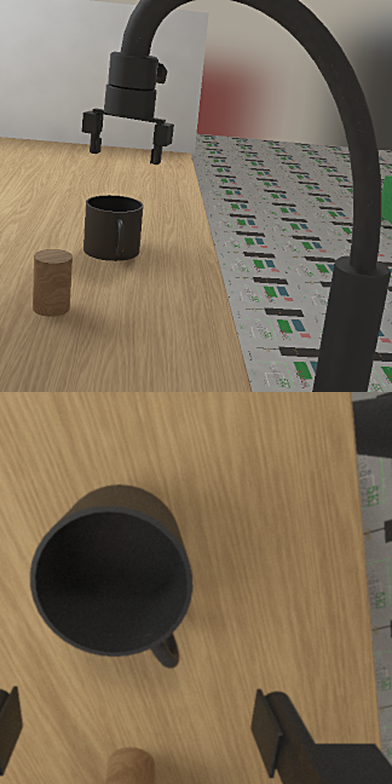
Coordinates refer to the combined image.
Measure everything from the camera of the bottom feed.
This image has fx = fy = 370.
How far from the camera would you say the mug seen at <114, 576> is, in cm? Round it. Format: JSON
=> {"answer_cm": 28}
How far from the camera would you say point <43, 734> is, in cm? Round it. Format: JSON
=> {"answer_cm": 34}
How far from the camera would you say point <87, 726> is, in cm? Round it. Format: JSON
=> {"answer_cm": 34}
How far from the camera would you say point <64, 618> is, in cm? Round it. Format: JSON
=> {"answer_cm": 23}
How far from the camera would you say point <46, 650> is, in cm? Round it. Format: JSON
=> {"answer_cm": 30}
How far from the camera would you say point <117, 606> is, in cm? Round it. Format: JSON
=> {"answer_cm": 28}
